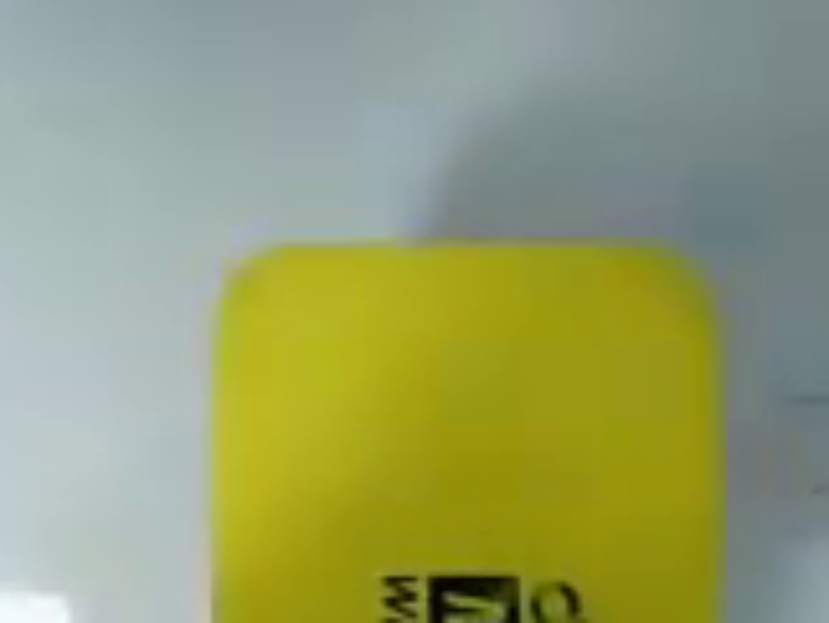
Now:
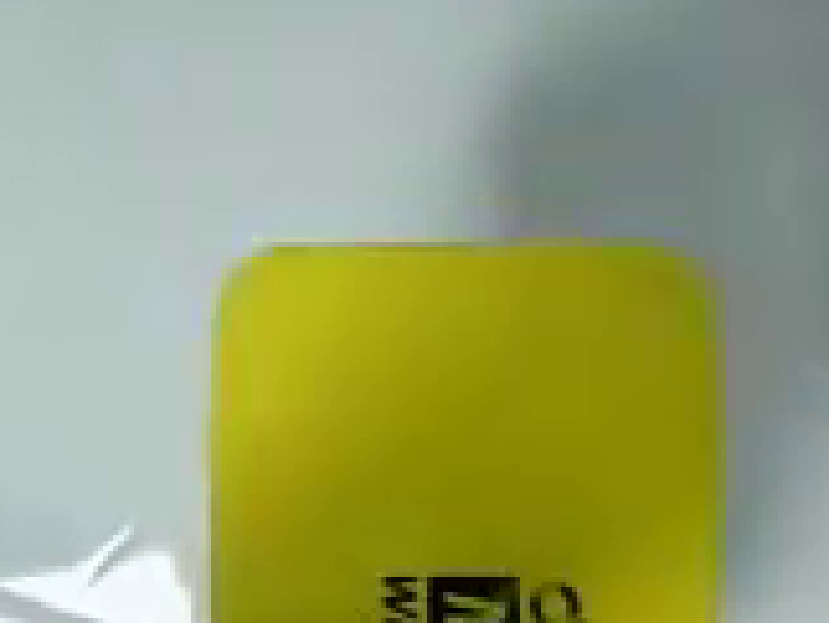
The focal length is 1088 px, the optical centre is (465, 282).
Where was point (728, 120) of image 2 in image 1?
hidden
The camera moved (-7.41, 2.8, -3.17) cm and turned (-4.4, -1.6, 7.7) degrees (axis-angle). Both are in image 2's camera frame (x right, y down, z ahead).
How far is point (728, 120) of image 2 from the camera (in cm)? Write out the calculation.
Same point in image 1: hidden, so can't triangulate
Estimated depth ≈ 20.0 cm
